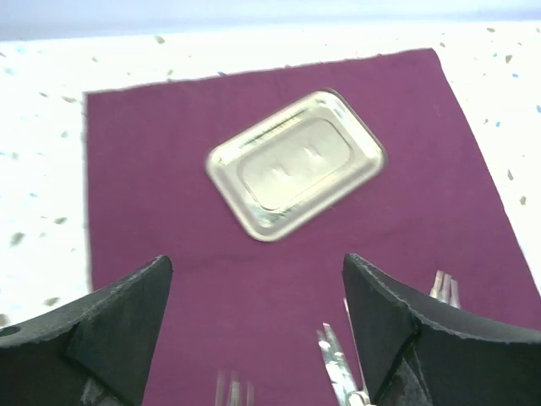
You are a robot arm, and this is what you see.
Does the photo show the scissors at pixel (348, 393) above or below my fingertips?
Below.
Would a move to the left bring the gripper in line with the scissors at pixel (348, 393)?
Nope.
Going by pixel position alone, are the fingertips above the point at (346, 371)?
Yep.
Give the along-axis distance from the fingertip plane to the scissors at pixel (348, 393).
Approximately 1.6 centimeters.
